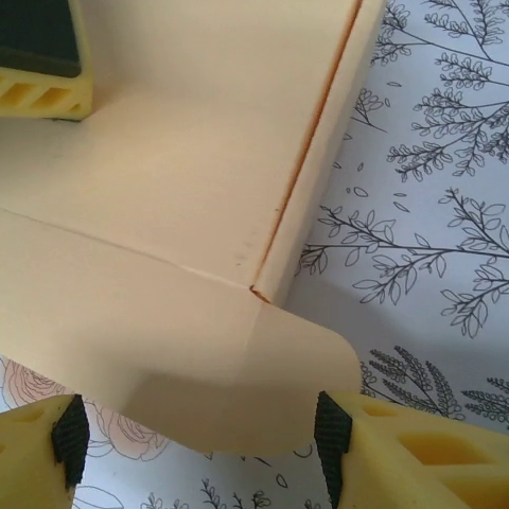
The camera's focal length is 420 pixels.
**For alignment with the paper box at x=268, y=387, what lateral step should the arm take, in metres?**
For the paper box at x=268, y=387: 0.017 metres right.

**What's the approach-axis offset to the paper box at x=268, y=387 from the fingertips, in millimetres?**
11 millimetres more.

